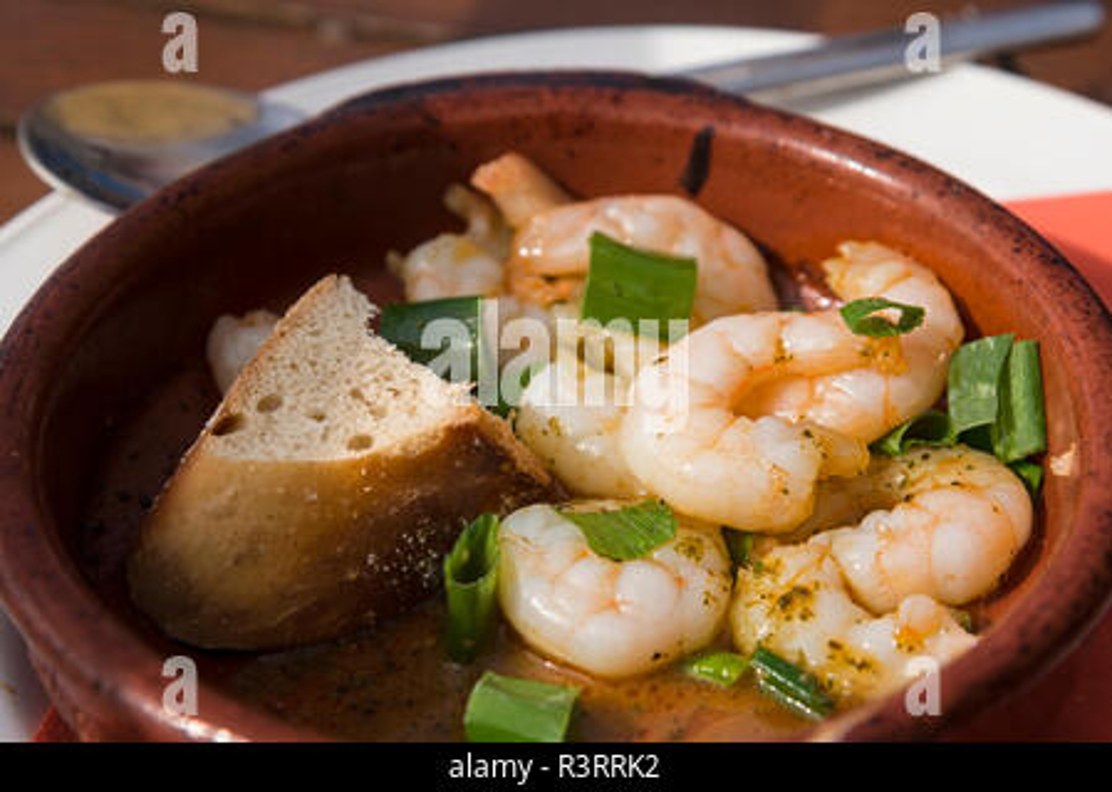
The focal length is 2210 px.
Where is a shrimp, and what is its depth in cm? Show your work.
Position in the image: (647, 228)
Edge pixels: (513, 241), (764, 263)
Apparent size = √((764 − 513)² + (263 − 241)²) = 252 px
Actual size ≈ 3.7 cm
Depth = focal length × actual size / apparent size = 2210 × 3.7 / 252 = 32.4 cm
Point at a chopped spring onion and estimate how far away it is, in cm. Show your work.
Position in the image: (986, 407)
Edge pixels: (877, 451), (1041, 379)
Apparent size = √((1041 − 877)² + (451 − 379)²) = 179 px
Actual size ≈ 2.4 cm
Depth = focal length × actual size / apparent size = 2210 × 2.4 / 179 = 29.6 cm
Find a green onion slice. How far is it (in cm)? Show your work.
Position in the image: (471, 587)
Edge pixels: (461, 662), (481, 516)
Apparent size = √((481 − 461)² + (662 − 516)²) = 147 px
Actual size ≈ 1.9 cm
Depth = focal length × actual size / apparent size = 2210 × 1.9 / 147 = 28.6 cm
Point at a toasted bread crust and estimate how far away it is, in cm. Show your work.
Position in the image: (318, 516)
Edge pixels: (134, 590), (516, 441)
Apparent size = √((516 − 134)² + (590 − 441)²) = 410 px
Actual size ≈ 5.3 cm
Depth = focal length × actual size / apparent size = 2210 × 5.3 / 410 = 28.6 cm
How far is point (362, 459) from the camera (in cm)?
28.2
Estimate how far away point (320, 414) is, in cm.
29.1
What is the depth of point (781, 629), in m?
0.278
